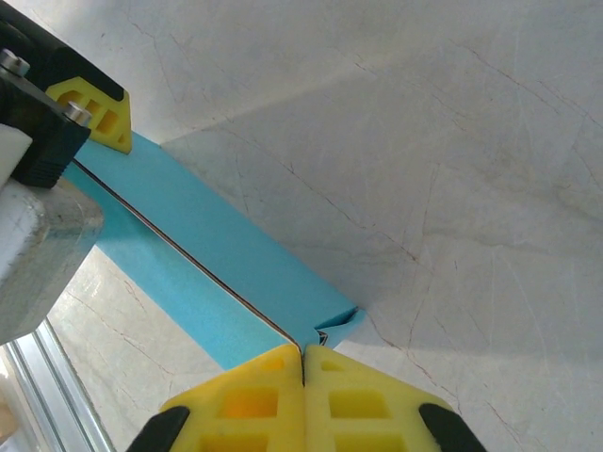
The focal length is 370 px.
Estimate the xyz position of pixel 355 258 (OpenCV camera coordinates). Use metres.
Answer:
(0.037, 0.020, 0.234)

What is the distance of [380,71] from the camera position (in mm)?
232

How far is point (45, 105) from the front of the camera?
0.237 feet

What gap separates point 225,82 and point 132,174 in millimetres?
142

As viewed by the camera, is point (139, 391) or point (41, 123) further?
point (139, 391)

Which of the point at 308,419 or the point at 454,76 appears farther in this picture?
the point at 454,76

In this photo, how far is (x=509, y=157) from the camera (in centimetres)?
20.6

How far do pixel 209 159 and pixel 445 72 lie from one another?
0.168 m

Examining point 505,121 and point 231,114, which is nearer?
point 505,121

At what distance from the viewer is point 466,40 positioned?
215 mm

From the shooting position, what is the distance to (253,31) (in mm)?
264

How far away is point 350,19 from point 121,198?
0.193 metres

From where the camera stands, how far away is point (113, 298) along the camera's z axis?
0.988 ft

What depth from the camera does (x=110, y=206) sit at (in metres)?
0.132

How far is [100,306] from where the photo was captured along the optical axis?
0.305 m

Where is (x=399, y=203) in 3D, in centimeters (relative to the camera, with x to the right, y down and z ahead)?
(6.3, -1.4, 22.6)

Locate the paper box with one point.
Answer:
(226, 247)

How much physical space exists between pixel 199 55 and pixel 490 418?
0.309 m
